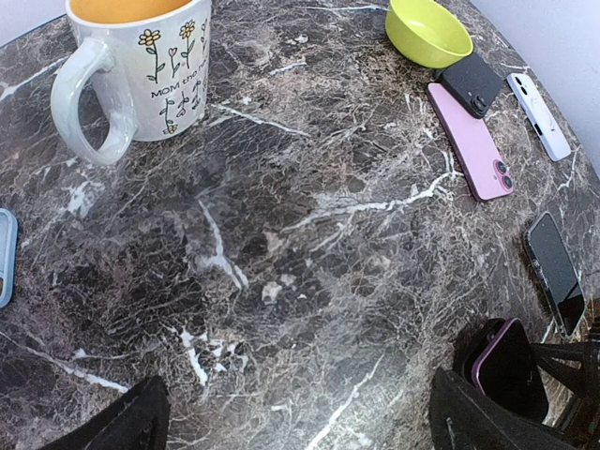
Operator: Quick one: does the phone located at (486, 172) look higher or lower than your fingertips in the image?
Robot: Higher
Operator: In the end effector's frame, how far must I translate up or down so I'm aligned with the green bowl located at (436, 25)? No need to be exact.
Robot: 19 cm up
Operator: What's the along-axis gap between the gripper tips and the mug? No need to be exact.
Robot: 10 cm
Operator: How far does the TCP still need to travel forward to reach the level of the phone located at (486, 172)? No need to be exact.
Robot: 23 cm
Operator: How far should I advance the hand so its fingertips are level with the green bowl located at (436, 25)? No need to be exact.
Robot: 34 cm
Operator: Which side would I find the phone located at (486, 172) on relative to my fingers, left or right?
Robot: Right
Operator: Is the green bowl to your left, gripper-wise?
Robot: No
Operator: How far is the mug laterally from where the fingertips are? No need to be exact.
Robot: 8 cm to the left
